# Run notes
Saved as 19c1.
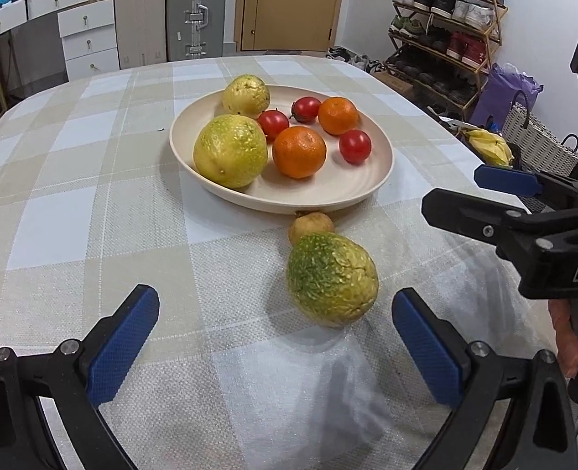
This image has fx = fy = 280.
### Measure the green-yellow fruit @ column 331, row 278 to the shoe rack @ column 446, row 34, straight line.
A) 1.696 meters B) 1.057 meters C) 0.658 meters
A

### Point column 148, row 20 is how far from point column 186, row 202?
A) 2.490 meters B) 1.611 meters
B

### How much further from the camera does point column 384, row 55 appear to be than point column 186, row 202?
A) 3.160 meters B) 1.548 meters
B

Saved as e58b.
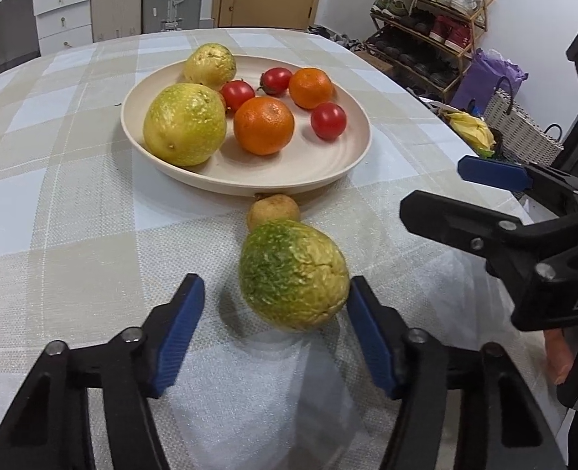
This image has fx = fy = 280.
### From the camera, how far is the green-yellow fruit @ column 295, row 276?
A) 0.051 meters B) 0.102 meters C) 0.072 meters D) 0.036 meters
B

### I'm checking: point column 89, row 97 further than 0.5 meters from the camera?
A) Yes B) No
B

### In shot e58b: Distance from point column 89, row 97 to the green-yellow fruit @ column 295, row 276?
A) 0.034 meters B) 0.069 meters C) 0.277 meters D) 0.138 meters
C

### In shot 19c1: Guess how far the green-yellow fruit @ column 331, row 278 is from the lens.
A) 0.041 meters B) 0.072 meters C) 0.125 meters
C

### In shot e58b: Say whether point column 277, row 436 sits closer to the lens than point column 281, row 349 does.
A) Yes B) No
A

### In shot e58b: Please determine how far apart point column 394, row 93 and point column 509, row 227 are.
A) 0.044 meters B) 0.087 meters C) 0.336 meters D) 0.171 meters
C

